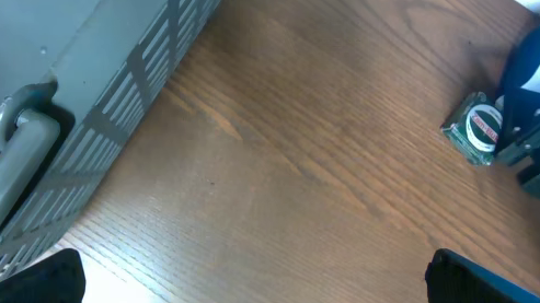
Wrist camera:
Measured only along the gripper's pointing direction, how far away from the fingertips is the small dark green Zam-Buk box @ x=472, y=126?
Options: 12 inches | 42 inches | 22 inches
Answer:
12 inches
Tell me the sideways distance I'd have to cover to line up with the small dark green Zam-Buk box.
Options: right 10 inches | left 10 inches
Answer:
right 10 inches
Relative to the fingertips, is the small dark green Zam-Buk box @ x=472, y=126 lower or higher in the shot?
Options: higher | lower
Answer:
higher
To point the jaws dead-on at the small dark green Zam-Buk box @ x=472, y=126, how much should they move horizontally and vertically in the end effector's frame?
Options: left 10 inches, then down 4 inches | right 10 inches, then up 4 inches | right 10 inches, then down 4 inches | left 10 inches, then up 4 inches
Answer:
right 10 inches, then down 4 inches
